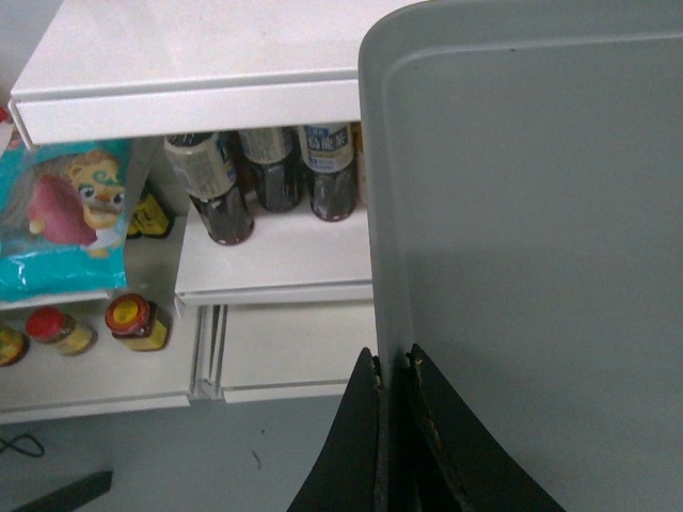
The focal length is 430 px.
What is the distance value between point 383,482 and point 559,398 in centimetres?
5.5

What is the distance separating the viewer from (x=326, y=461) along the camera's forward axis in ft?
0.22

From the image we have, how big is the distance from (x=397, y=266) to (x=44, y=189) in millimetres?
591

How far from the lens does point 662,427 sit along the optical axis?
0.10 meters

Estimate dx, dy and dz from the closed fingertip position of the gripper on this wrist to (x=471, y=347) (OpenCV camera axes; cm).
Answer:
(2.2, -0.2, 0.8)

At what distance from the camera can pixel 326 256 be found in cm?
59.9

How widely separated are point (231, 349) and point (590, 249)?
768 millimetres

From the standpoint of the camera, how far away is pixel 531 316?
110 mm

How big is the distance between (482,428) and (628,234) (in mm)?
81

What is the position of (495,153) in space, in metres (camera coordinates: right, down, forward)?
(0.047, -0.036, 0.139)

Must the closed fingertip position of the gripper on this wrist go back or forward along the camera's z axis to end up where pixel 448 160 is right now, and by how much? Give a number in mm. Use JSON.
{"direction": "forward", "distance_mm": 39}

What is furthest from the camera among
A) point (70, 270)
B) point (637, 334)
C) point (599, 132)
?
point (70, 270)

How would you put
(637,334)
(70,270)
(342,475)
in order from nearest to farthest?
(342,475) < (637,334) < (70,270)

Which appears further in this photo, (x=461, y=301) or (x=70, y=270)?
(x=70, y=270)

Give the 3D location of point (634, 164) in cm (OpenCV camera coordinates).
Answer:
(8.8, -3.1, 13.2)

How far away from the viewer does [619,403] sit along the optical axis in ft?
0.32

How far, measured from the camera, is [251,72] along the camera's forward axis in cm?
32.4

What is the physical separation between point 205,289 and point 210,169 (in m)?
0.17

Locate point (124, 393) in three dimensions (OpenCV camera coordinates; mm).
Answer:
(-406, 235, 775)

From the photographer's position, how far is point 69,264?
502 millimetres

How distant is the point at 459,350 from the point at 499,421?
19 millimetres

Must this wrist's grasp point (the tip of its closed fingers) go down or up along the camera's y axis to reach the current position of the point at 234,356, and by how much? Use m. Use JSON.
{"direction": "down", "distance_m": 0.151}

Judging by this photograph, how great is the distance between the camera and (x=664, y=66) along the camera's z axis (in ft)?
0.51

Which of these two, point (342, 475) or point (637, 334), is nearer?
point (342, 475)

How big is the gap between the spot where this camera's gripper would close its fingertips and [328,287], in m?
0.48

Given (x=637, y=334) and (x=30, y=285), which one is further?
(x=30, y=285)

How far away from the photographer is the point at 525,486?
0.203 feet
